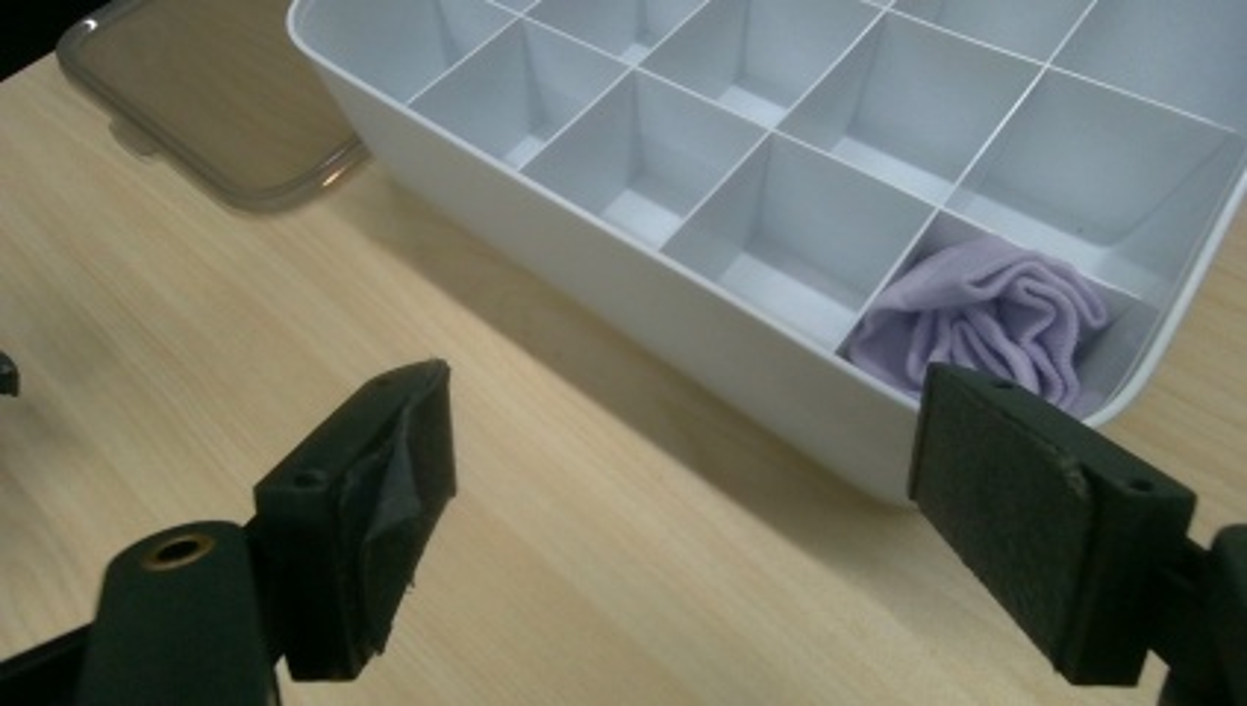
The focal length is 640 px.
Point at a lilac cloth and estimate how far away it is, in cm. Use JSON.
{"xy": [992, 310], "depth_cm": 17.7}
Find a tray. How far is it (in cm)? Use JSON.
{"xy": [716, 157], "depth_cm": 24.7}
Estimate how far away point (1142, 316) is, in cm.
16.8
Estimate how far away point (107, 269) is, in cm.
29.5
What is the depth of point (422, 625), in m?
0.207
